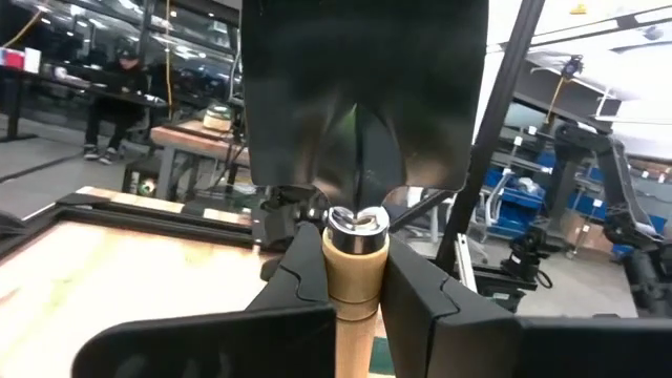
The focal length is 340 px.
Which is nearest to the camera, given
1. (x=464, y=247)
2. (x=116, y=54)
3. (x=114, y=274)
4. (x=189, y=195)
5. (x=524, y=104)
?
(x=114, y=274)

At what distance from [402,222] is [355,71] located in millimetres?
646

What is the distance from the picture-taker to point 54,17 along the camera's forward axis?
3491mm

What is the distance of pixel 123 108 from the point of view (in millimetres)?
3628

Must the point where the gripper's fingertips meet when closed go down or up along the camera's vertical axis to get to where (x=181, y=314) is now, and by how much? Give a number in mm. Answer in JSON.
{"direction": "down", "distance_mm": 125}

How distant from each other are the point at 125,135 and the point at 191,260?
388.7 cm

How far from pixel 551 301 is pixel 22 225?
3.843 m

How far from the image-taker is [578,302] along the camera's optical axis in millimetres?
3369

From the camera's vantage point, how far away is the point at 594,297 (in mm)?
3648

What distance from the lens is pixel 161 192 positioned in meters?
1.762

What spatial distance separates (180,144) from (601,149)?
5.508ft

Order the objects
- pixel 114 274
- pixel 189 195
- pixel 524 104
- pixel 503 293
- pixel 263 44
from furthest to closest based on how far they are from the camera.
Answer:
pixel 524 104 > pixel 189 195 > pixel 503 293 > pixel 114 274 > pixel 263 44

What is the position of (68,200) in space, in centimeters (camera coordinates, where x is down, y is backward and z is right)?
(1.3, -56.3, -45.1)

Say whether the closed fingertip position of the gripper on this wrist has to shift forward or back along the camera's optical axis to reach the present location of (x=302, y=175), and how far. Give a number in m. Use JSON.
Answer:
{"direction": "back", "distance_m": 0.026}

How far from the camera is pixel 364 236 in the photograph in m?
0.081

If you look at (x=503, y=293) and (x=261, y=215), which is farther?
(x=503, y=293)

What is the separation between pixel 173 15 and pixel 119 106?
1.265 metres

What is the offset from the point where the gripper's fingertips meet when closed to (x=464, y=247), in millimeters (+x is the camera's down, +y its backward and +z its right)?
(99, -621, 262)

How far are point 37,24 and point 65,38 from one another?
0.243 meters

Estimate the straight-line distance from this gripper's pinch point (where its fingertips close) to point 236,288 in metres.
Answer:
0.427

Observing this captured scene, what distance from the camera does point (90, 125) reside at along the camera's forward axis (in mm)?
3575

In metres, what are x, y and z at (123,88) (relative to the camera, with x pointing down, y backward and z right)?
(-1.106, -3.592, -2.291)

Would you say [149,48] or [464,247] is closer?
[464,247]

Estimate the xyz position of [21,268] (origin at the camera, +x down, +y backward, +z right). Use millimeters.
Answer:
(90, -398, -375)

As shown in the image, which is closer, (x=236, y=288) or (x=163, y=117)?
(x=236, y=288)

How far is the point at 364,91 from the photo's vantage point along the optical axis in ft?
0.252

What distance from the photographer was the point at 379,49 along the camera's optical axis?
74mm
